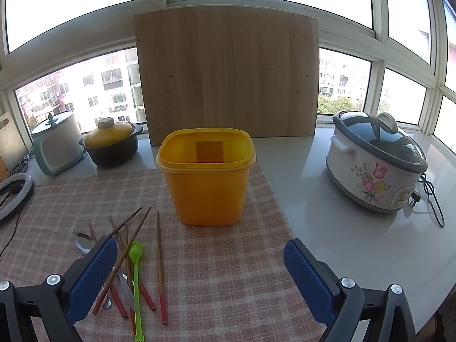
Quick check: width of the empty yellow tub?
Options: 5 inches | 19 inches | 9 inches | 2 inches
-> 5 inches
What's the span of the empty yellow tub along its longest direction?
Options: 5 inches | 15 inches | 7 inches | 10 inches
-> 7 inches
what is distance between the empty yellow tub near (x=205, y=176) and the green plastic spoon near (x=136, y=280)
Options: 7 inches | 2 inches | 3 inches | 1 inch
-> 7 inches
